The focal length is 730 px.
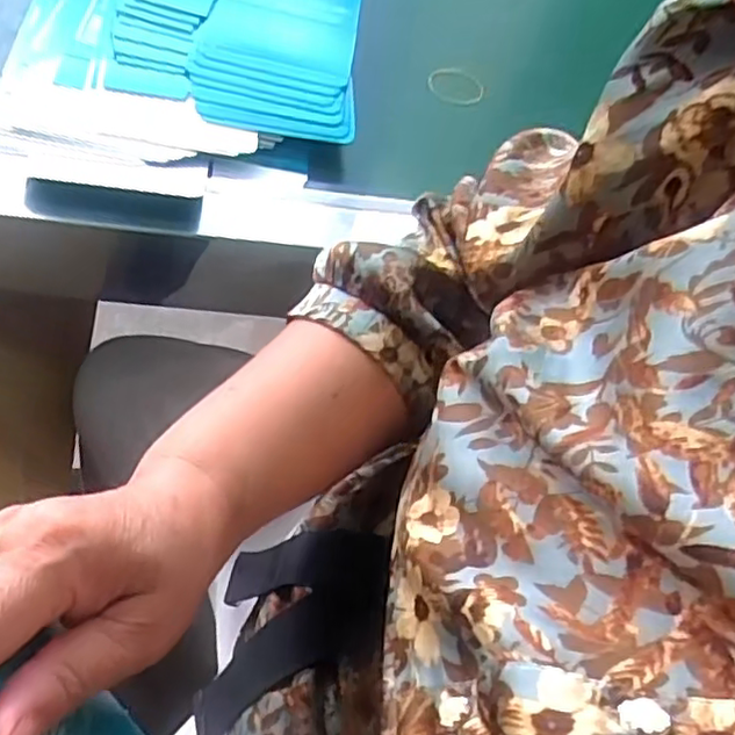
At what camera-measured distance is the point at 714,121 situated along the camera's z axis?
24.1 centimetres

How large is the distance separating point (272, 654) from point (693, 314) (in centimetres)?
24.2

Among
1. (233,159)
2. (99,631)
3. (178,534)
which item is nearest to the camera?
(99,631)

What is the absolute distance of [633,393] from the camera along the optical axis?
0.710ft

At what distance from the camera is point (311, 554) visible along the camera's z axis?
0.369 m

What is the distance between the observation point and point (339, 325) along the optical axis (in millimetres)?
344

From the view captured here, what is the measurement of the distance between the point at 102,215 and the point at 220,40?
0.249 metres

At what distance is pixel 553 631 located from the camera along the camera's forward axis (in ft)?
0.703

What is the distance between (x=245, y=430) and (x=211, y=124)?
0.364 metres

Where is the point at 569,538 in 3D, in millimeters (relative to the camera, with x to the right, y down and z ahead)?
(59, 53, 231)

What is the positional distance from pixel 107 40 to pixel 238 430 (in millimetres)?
470

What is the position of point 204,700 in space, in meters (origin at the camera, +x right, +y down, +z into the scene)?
(-0.093, 0.190, 0.393)

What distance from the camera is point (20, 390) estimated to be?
612 mm

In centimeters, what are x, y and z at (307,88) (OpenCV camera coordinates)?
(-5.5, -23.0, 62.4)

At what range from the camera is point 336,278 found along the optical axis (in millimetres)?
365

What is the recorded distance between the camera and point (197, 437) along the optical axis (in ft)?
0.951

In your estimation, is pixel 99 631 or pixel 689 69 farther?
pixel 689 69

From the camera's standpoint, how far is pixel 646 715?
0.612 ft

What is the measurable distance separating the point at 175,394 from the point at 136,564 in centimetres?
36.8

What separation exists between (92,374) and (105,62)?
260mm

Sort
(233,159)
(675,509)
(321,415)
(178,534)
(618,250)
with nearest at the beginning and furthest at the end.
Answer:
(675,509) → (178,534) → (618,250) → (321,415) → (233,159)

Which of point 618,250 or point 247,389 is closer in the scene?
point 618,250

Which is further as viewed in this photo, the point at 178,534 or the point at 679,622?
the point at 178,534
